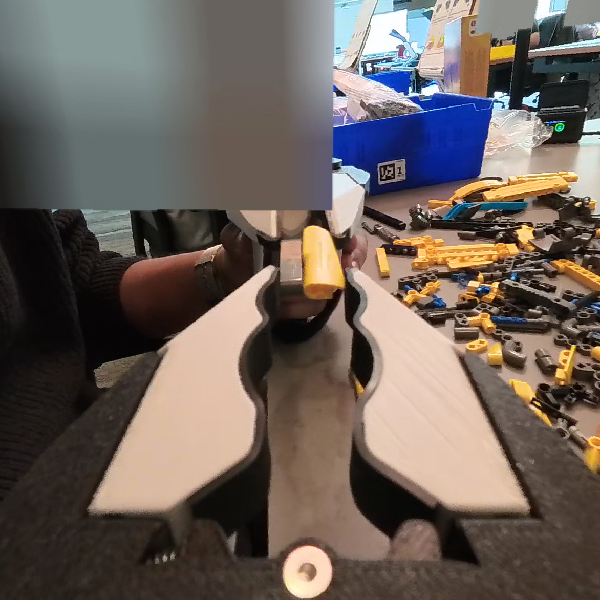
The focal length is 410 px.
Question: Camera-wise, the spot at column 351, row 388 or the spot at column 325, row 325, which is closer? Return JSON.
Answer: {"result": "spot at column 351, row 388"}

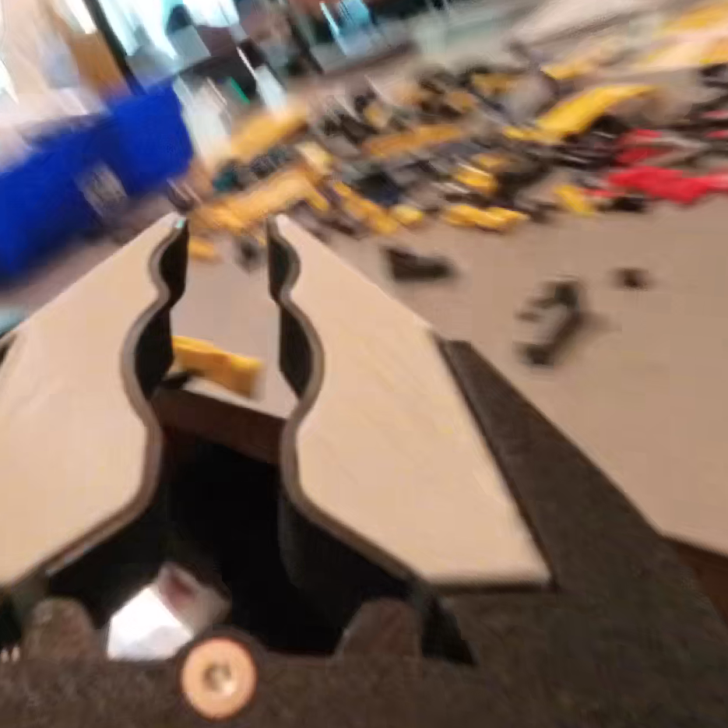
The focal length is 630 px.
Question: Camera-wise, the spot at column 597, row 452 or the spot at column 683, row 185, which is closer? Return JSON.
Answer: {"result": "spot at column 597, row 452"}

